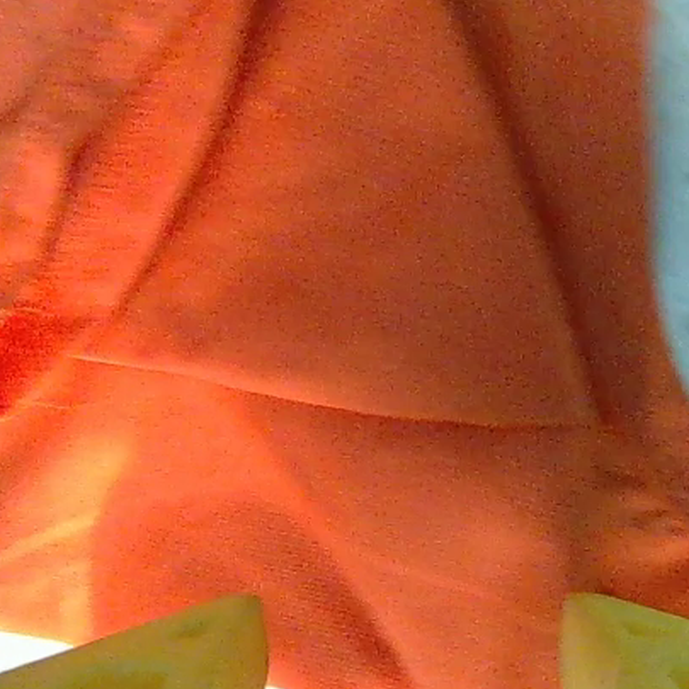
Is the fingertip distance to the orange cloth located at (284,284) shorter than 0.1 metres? yes
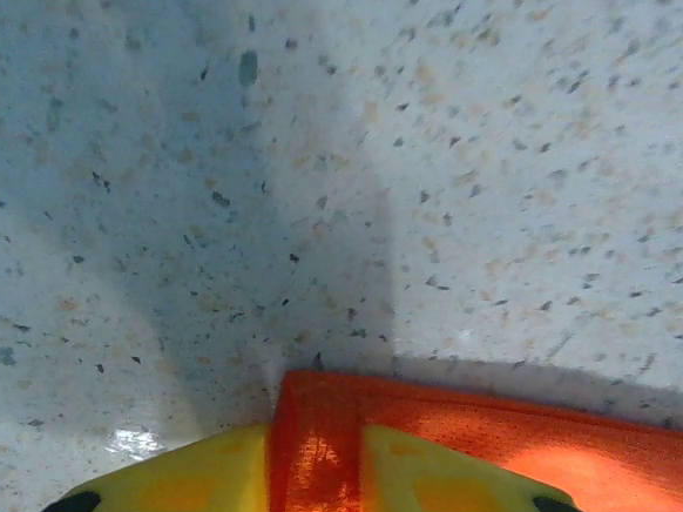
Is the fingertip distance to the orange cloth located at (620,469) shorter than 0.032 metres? no
